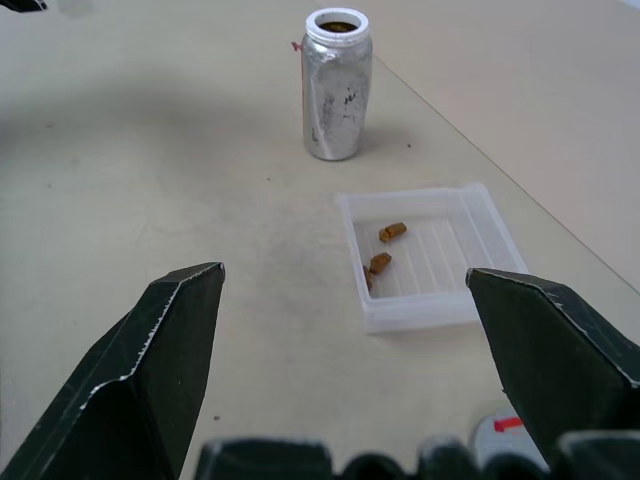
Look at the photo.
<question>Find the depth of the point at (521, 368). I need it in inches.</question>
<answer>3.1 in from the camera.</answer>
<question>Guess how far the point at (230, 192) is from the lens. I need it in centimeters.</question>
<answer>Maybe 34.1 cm.</answer>
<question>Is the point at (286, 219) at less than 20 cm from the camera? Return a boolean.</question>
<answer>false</answer>
